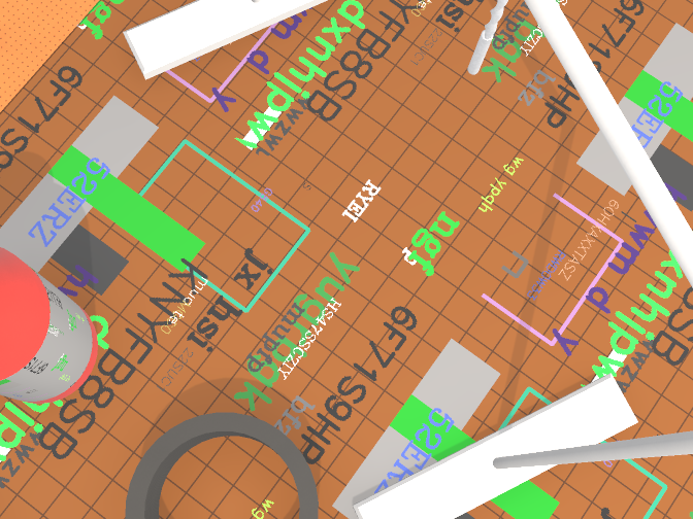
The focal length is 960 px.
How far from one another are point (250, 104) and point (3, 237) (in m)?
0.162

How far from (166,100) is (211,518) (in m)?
0.242

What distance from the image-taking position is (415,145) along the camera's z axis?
57.0 centimetres

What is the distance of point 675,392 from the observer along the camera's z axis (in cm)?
54.4

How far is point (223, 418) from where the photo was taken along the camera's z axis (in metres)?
0.482

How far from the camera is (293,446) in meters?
0.480

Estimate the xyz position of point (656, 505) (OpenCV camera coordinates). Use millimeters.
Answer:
(169, 135, 529)

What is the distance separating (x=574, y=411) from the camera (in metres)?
0.527

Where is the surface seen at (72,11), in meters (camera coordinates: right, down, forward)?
(-0.411, -0.372, 1.439)

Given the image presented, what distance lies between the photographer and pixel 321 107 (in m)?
0.573

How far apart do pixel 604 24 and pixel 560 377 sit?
22.1cm

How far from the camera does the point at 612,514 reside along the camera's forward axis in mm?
527

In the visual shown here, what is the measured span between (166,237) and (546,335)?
223 mm

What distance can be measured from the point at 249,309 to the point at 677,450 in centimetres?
31.6

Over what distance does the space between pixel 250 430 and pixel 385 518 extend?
9.0 cm

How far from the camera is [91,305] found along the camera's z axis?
54.1 centimetres

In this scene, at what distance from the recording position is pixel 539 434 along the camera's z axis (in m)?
0.523

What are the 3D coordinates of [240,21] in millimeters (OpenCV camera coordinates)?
(-63, -142, 571)
